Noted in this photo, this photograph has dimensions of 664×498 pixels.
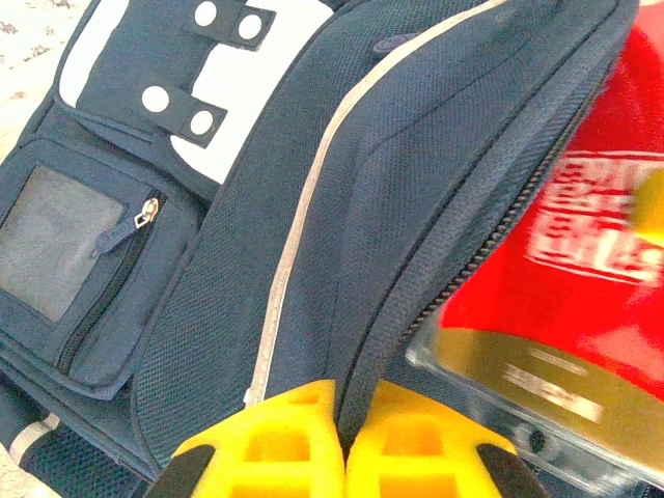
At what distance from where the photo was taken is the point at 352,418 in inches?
2.71

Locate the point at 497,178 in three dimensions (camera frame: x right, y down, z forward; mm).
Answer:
(28, -12, 72)

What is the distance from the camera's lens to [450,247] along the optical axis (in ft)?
0.233

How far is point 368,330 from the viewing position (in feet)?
0.230

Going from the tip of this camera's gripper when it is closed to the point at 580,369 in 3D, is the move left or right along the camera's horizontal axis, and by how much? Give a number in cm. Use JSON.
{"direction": "right", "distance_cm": 6.3}

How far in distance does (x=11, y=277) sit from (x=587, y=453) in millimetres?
301

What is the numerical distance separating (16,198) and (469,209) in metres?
0.300

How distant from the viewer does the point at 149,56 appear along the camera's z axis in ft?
0.818

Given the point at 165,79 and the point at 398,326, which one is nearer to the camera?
the point at 398,326

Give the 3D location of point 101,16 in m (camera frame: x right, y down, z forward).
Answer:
(-0.159, -0.158, 0.272)

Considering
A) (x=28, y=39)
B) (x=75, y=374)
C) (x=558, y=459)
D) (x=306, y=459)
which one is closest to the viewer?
(x=306, y=459)

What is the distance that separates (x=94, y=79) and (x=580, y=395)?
12.18 inches

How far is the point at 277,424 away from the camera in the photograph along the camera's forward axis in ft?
0.232

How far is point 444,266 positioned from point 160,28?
0.260m

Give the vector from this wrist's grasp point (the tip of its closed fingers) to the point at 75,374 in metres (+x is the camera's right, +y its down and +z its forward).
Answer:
(-0.144, 0.033, 0.126)

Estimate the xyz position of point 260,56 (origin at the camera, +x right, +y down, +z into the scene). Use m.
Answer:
(-0.042, -0.106, 0.222)

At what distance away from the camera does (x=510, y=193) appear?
0.242ft

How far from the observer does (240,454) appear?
61 millimetres

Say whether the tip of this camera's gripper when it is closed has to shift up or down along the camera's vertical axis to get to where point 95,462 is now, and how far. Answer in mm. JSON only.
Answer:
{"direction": "down", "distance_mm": 82}

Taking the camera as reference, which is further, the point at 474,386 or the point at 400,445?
the point at 474,386

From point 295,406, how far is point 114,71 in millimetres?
267

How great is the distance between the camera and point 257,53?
22.3 centimetres

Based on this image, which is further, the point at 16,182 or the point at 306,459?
the point at 16,182

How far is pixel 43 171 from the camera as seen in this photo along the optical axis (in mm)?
260

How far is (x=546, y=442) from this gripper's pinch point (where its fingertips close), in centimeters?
6.2

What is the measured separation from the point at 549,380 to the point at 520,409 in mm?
12

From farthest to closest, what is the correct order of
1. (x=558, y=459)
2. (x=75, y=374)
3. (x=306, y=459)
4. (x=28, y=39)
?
1. (x=28, y=39)
2. (x=75, y=374)
3. (x=558, y=459)
4. (x=306, y=459)
